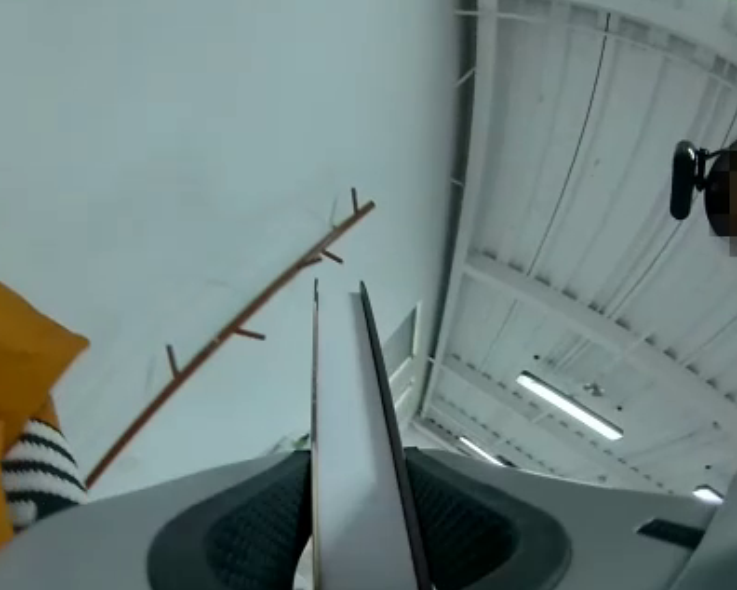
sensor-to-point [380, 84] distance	109.8 centimeters
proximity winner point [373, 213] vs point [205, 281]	point [205, 281]
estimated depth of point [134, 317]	68.3 centimeters
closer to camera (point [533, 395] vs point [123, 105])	point [123, 105]
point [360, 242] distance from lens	145.6 centimeters
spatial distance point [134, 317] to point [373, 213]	114.3 centimeters
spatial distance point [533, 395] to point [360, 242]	276.6 centimeters
